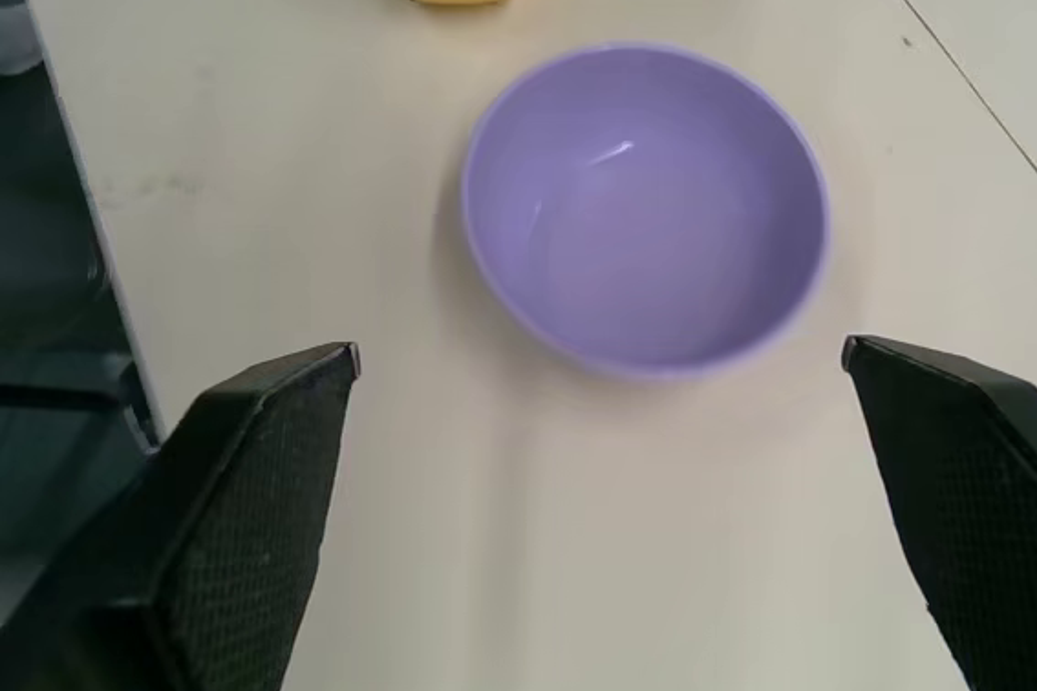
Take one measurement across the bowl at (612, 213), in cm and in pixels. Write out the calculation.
Physical span: about 13.2 cm
Endpoints: (464, 227), (825, 194)
Span in pixels = sqrt((825 - 464)^2 + (227 - 194)^2) = 363 px
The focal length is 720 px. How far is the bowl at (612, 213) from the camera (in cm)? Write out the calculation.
Depth = focal length * physical span / span in pixels = 720 * 13.2 / 363 = 26.2 cm
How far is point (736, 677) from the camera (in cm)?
23.1
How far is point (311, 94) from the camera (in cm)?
28.5
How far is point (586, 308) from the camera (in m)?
0.265
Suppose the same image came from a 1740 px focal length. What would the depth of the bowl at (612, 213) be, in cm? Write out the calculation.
Depth = focal length * physical span / span in pixels = 1740 * 13.2 / 363 = 63.3 cm
